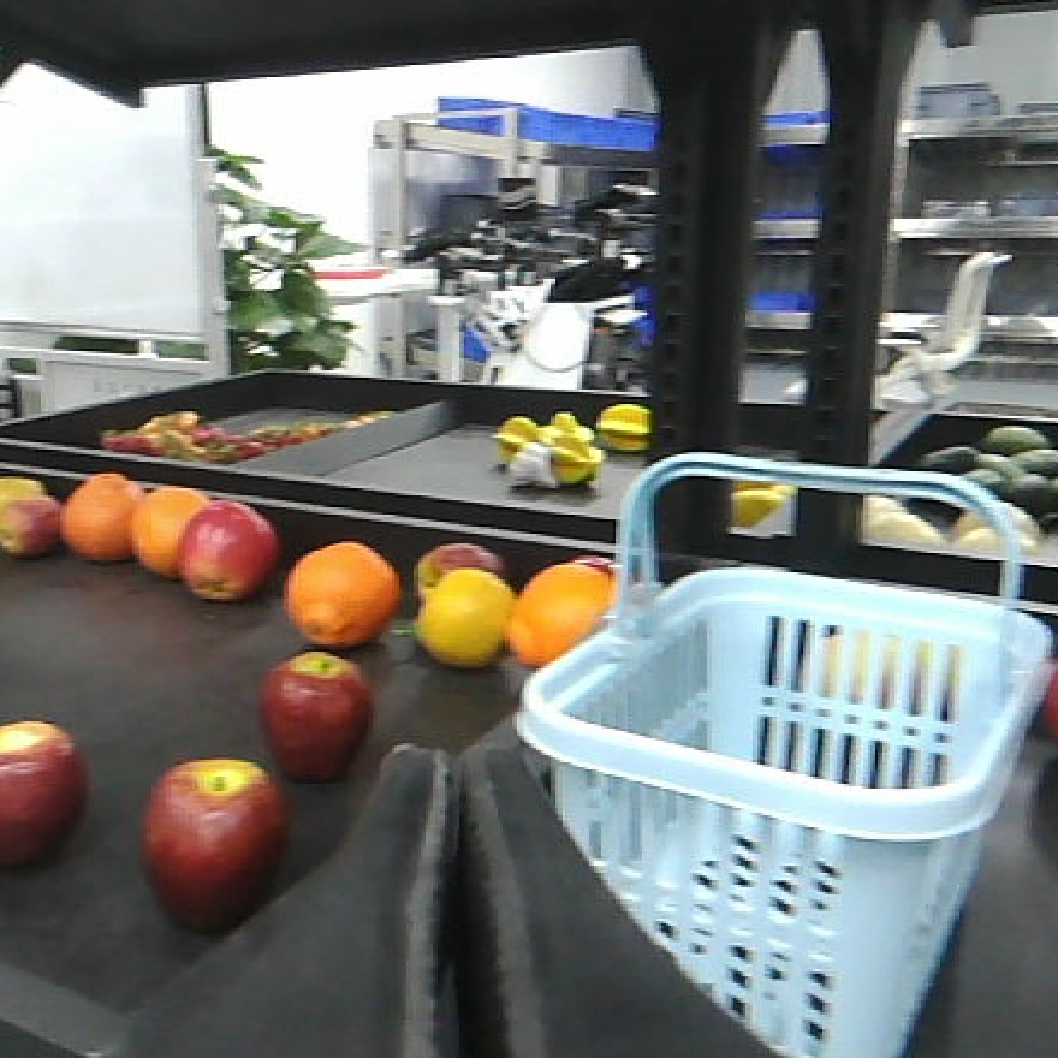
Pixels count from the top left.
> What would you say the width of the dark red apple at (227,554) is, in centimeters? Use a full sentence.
The span of the dark red apple at (227,554) from edge to edge is 9.0 cm.
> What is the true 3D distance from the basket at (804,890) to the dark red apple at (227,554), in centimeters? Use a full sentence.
Measured in 3D, the distance from the basket at (804,890) to the dark red apple at (227,554) is 75.7 cm.
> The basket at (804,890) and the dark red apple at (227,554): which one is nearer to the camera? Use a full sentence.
In this photo, of the basket at (804,890) and the dark red apple at (227,554), the one closer to the camera is the basket.
